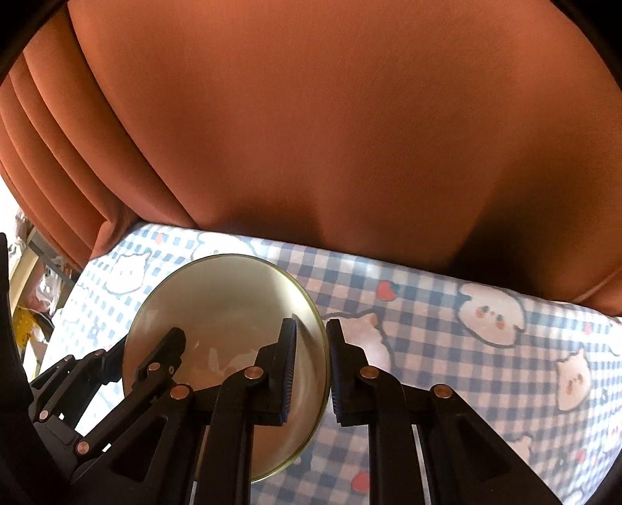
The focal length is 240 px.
Operator: How far is the surface at 322,308 beyond the surface at 391,107 as seen from the camera?
Robot: Approx. 12.6 centimetres
Operator: Could you estimate how far the tablecloth @ 467,350 is from the camera?
Robot: Approx. 19.5 centimetres
Operator: How far off is the surface at 142,167 from whoever took this picture?
Robot: Approx. 22.6 centimetres
Operator: Is the surface at 488,333 further away from the camera than the surface at 292,69? Return a boolean.
Robot: True
Operator: Find the depth of the surface at 470,289.
Robot: Approx. 22.1 centimetres
